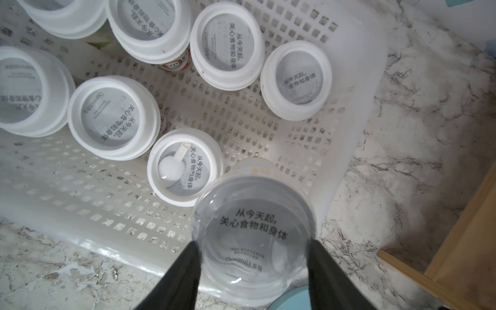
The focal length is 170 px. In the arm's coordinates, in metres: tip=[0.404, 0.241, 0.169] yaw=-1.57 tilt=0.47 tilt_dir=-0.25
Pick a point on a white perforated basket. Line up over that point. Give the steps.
White perforated basket: pixel (81, 197)
Spot straight below the gripper: (236, 190)
Error right in the image ~ -0.144 m
Error up in the image ~ 0.011 m, ignoring height (the point only appears below the landing spot because of the viewpoint)
Image right, in the arm's axes = (cos(yaw), sin(yaw)) = (cos(-1.57), sin(-1.57)) = (0.001, -1.000)
Image up, in the arm's axes = (-sin(yaw), cos(yaw)) = (1.000, 0.001)
Move = error right * image right + error up * image up = -0.144 * (0.001, -1.000) + 0.011 * (1.000, 0.001) = (0.011, 0.144) m
Goal = tip + move = (0.404, 0.241) + (0.011, 0.144) = (0.415, 0.385) m
Length of the move = sqrt(0.011**2 + 0.144**2) = 0.144 m
Lined up before moving (within 0.02 m)? 0.144 >= 0.02, so no
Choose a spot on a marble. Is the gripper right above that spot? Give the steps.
Marble: pixel (424, 156)
Spot straight below the gripper: (236, 190)
Error right in the image ~ 0.303 m
Error up in the image ~ 0.047 m
Image right, in the arm's axes = (cos(yaw), sin(yaw)) = (cos(-1.57), sin(-1.57)) = (0.001, -1.000)
Image up, in the arm's axes = (-sin(yaw), cos(yaw)) = (1.000, 0.001)
Move = error right * image right + error up * image up = 0.303 * (0.001, -1.000) + 0.047 * (1.000, 0.001) = (0.047, -0.303) m
Goal = tip + move = (0.404, 0.241) + (0.047, -0.303) = (0.451, -0.062) m
Length of the move = sqrt(0.047**2 + (-0.303)**2) = 0.307 m
Lined up (within 0.02 m)? 0.307 >= 0.02, so no
